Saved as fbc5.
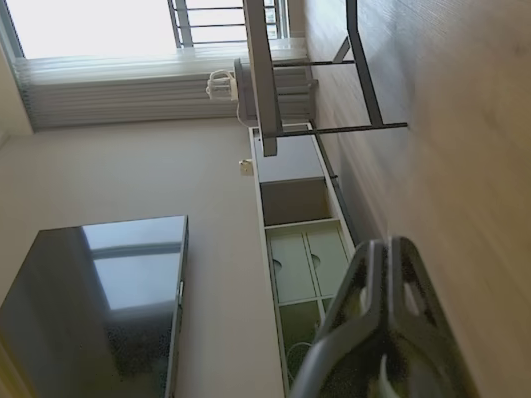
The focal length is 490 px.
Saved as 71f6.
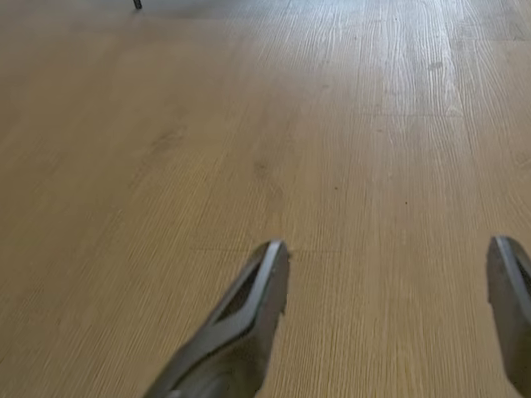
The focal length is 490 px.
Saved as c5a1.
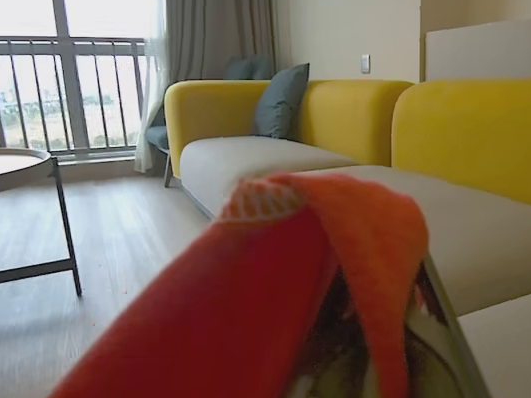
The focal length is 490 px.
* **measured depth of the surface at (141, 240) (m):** 2.22
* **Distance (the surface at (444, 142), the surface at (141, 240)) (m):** 1.32
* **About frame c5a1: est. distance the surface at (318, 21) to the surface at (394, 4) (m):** 0.82
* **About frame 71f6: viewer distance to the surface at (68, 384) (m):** 0.52
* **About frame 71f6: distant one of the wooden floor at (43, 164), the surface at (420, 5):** surface at (420, 5)
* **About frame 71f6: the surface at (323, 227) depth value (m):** 0.61
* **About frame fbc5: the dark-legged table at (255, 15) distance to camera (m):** 1.34
